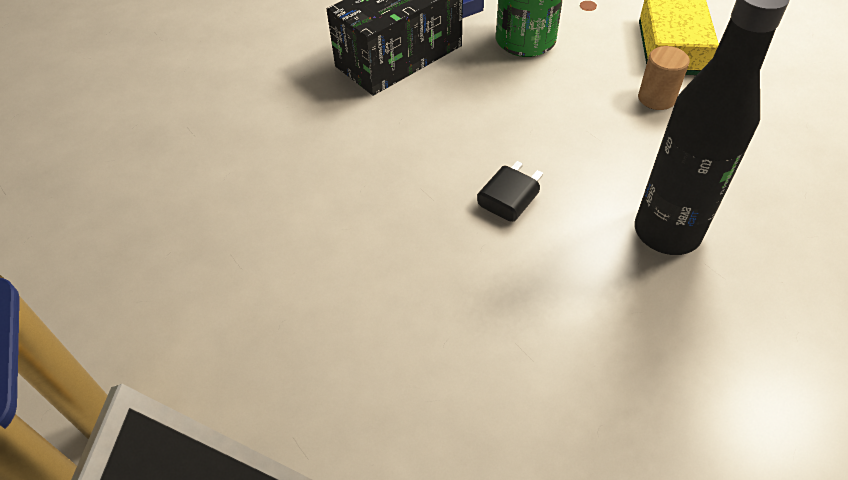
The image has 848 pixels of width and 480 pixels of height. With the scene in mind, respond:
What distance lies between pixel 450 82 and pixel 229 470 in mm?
499

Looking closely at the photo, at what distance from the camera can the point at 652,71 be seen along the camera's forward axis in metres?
0.675

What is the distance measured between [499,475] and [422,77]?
0.442 meters

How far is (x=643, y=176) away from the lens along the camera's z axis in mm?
645

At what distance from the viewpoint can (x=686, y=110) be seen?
48.7cm

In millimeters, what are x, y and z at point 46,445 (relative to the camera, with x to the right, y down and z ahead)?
(-198, 108, 355)

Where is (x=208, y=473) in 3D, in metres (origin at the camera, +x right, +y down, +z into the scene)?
(-0.110, 0.119, 0.346)

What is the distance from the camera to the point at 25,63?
0.778 metres

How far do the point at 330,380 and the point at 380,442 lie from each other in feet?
0.210

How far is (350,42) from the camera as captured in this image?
0.701 meters

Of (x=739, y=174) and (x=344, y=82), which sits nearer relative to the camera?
(x=739, y=174)

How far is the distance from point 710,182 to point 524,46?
306 mm

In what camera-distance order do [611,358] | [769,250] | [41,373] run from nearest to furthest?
1. [41,373]
2. [611,358]
3. [769,250]

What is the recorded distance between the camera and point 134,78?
0.756m

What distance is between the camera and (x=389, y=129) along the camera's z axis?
2.278 feet

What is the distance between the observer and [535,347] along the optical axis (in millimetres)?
534

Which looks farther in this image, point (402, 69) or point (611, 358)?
point (402, 69)

